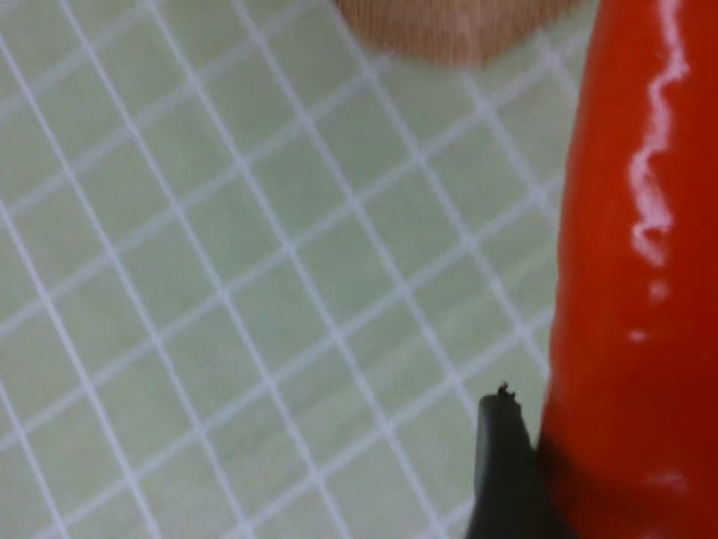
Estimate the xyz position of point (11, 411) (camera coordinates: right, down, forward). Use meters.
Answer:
(-0.158, 0.065, 0.312)

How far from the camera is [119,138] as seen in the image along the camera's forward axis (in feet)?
1.073

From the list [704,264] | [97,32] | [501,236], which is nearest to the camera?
[704,264]

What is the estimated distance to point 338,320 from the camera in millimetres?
296

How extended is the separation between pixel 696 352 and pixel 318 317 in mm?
222

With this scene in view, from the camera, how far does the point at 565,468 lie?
95mm

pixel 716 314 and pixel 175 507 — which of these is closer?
pixel 716 314

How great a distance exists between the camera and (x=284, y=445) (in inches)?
11.49

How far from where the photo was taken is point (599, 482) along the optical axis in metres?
0.091

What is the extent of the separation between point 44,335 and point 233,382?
0.093 meters

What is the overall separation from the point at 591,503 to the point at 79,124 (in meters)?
0.308

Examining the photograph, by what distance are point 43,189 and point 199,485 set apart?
158 millimetres

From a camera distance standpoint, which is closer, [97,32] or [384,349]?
[384,349]

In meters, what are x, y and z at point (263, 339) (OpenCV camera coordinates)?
(-0.042, 0.031, 0.300)

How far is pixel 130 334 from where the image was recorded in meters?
0.310

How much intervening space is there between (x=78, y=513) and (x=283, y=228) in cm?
15.4

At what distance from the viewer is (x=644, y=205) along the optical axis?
8.4 cm

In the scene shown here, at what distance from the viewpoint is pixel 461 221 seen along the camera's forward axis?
29.5cm

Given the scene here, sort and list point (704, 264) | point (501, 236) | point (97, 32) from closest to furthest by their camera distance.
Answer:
point (704, 264)
point (501, 236)
point (97, 32)

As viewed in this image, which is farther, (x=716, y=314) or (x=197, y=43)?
(x=197, y=43)

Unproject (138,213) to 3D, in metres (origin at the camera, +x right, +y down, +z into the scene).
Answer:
(-0.102, -0.026, 0.318)

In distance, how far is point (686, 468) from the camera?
8.6 cm

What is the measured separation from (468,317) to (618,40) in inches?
8.23
